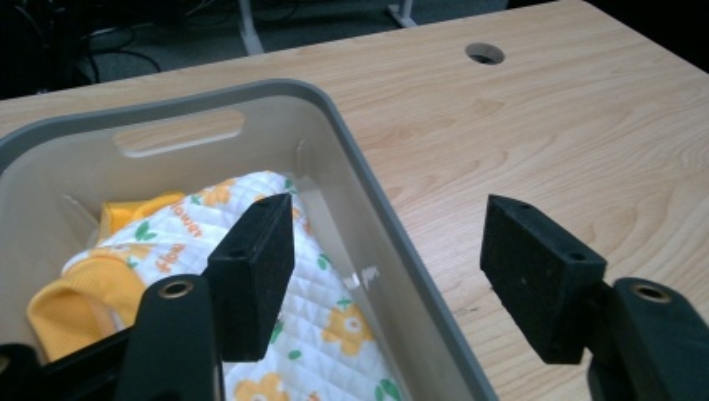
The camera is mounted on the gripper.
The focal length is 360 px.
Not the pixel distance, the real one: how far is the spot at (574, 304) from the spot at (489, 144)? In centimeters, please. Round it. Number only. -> 30
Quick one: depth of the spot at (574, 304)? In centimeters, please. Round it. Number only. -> 7
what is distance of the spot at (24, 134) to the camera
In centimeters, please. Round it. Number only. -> 20
